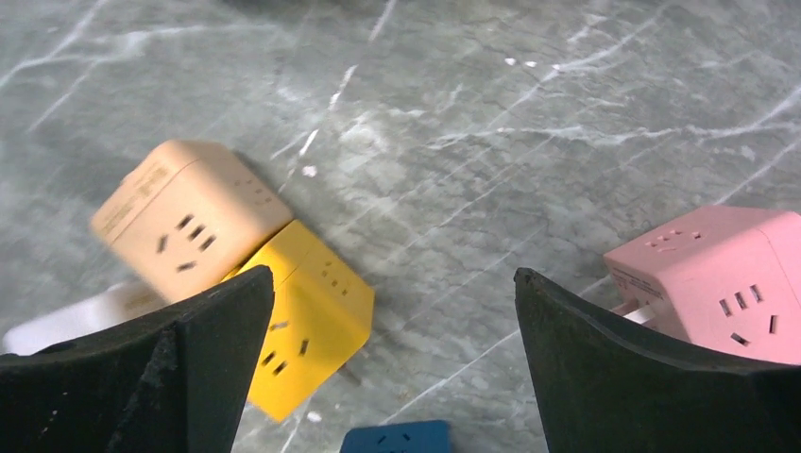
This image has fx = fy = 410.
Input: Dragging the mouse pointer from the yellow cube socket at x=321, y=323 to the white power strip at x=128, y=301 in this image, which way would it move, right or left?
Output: left
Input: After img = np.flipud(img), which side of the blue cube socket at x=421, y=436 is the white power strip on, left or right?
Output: left
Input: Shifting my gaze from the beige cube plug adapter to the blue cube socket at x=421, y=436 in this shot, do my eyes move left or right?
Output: right
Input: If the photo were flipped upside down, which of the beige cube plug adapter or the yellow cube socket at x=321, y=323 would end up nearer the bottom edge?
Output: the beige cube plug adapter
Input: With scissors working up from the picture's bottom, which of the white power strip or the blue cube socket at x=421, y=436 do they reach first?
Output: the blue cube socket
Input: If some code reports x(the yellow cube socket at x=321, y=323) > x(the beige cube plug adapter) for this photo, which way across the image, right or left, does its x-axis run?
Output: right
